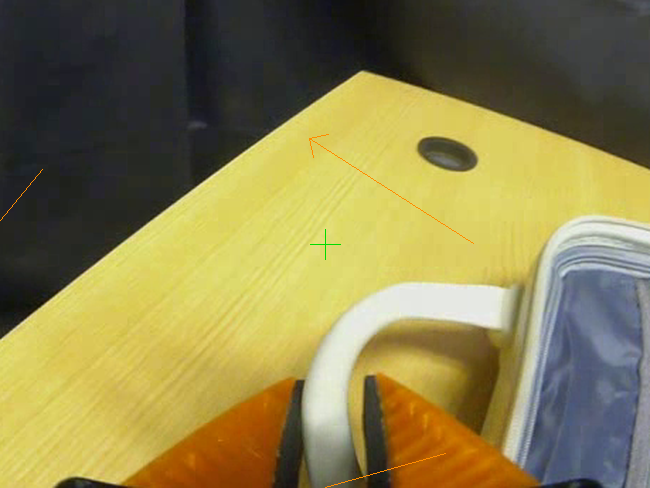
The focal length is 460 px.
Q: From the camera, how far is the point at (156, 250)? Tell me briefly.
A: About 22.5 cm from the camera.
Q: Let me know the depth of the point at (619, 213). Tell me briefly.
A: I'd estimate 31.1 cm.
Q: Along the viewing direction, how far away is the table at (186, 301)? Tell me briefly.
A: 20.5 cm.
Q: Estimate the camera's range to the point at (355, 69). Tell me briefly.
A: About 46.8 cm from the camera.
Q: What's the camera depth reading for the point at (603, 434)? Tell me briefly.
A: Estimated at 13.6 cm.
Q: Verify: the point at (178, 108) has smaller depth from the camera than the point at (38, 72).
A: No.
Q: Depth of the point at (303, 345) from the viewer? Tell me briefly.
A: That's 19.5 cm.
